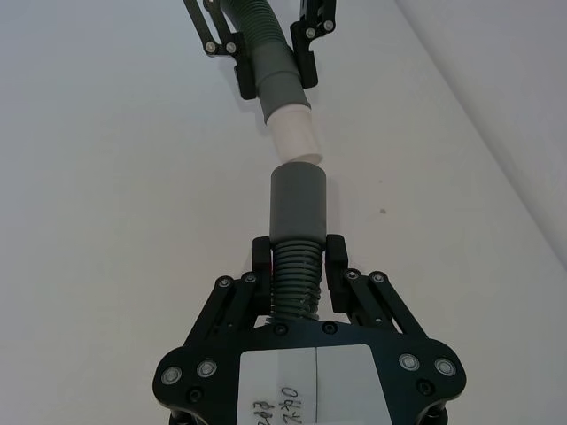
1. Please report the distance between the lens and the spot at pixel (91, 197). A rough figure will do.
24 centimeters.
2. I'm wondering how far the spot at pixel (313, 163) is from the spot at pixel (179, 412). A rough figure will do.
12 centimeters.
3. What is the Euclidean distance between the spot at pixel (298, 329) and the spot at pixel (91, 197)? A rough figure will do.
19 centimeters.
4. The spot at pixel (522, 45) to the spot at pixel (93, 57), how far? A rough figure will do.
38 centimeters.
